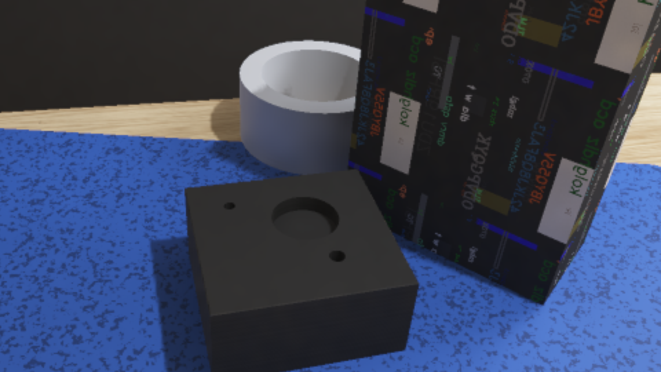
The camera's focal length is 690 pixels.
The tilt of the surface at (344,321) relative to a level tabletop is 90 degrees.
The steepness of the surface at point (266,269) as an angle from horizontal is 0 degrees.
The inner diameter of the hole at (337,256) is 0.8 centimetres.
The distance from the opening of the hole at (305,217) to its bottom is 0.9 centimetres.
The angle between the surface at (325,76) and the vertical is 0 degrees.
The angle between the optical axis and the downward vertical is 54 degrees.
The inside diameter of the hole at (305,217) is 3.5 centimetres.
